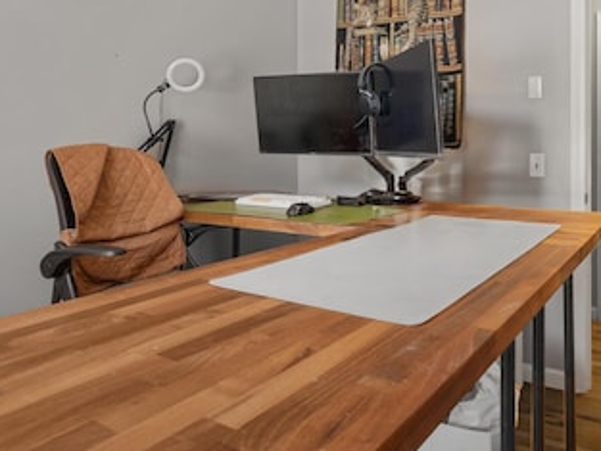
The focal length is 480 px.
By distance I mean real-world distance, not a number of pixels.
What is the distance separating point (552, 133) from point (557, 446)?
1.30 meters

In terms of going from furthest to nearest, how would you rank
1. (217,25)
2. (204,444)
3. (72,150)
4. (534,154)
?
(217,25) → (534,154) → (72,150) → (204,444)

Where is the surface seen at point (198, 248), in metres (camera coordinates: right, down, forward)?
(-0.49, 0.09, 2.71)

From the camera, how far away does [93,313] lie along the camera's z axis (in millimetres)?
727

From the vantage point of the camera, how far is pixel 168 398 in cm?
49

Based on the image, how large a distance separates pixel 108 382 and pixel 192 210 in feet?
5.01

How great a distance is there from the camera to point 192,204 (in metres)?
2.18

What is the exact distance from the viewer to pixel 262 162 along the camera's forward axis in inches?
113

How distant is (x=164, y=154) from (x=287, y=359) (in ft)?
6.56

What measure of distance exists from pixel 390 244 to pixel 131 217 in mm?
1075

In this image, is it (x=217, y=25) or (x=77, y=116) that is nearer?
(x=77, y=116)

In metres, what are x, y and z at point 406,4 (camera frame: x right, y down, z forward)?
(0.57, -1.20, 2.42)

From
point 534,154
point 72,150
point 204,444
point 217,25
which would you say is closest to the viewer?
point 204,444

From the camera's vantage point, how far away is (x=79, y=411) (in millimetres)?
478

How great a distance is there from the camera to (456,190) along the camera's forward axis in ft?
7.95

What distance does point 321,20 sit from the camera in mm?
2838

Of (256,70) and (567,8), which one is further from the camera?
(256,70)

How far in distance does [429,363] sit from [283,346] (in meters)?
0.17

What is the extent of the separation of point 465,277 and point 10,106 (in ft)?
5.92

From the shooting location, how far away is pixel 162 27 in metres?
2.30

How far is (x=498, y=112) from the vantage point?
86.9 inches

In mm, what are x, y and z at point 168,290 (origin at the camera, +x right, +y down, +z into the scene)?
(-187, 90, 817)
